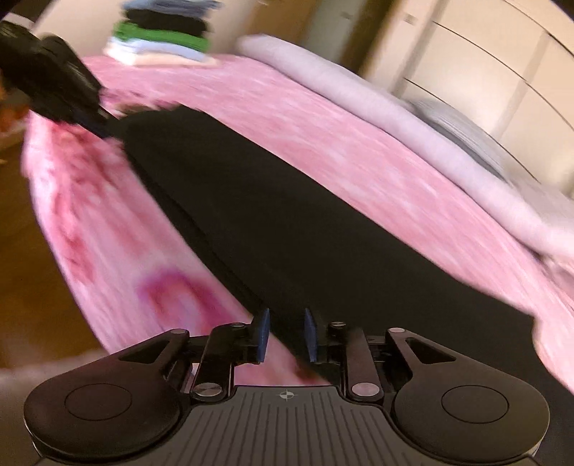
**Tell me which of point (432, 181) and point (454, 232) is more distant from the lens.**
point (432, 181)

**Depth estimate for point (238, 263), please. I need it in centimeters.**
17

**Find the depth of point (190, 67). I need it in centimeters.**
59

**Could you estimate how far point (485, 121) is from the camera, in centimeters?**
148

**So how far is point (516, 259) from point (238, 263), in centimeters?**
71

